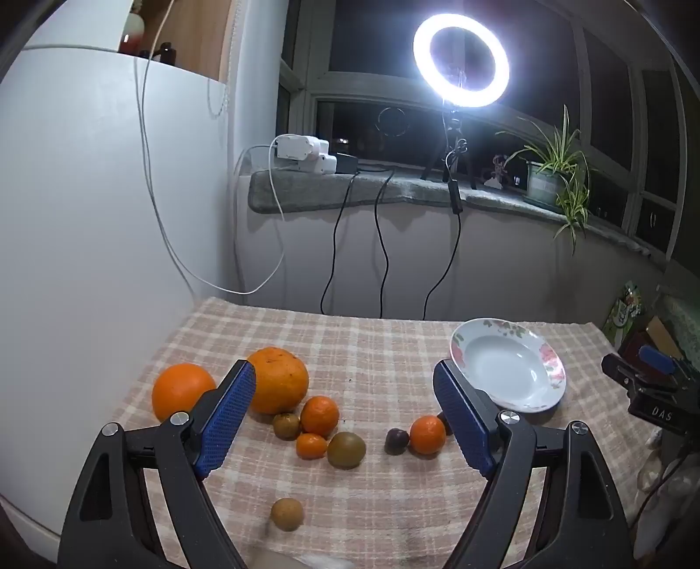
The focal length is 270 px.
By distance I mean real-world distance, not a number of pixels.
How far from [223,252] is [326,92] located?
3.109 feet

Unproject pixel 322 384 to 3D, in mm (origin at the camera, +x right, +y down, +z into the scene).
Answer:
(-26, 107, 296)

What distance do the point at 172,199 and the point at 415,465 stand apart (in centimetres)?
44.5

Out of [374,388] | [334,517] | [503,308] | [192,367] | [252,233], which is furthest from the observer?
[503,308]

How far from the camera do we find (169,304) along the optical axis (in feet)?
1.10

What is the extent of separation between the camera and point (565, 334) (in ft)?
1.27

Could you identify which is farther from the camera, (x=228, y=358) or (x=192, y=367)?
(x=228, y=358)

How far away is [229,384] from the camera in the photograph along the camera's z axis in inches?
3.50

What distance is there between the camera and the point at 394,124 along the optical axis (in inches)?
42.70

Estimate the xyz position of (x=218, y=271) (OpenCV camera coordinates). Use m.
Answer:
(-0.255, -0.040, 0.501)

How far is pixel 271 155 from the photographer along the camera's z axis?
581mm

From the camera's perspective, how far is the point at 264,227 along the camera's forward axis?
0.54 metres

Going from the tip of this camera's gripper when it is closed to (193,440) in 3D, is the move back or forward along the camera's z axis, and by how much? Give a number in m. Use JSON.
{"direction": "back", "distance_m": 0.067}

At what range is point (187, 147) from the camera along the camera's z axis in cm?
31.9

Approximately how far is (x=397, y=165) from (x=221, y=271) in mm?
1007

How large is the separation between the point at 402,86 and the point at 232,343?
1236mm

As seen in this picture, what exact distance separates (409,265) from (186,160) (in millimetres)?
477

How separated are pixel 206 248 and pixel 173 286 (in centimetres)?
11.8

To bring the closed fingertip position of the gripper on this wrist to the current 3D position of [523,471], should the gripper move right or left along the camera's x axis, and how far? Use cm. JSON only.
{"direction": "right", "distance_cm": 4.6}

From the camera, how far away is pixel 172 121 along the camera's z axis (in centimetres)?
26.2

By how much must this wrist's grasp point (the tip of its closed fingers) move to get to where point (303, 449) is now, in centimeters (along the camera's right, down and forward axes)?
(-3.7, 10.6, 7.8)

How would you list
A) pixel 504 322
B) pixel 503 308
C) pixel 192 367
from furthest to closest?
pixel 503 308
pixel 504 322
pixel 192 367

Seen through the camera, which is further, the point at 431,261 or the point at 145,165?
the point at 431,261

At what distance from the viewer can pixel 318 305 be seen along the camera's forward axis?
2.059 feet

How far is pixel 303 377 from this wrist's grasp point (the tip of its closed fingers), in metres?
0.14

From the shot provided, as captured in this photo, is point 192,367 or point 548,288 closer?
point 192,367

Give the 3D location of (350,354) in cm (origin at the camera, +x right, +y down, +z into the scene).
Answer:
(0.7, 8.1, 34.0)
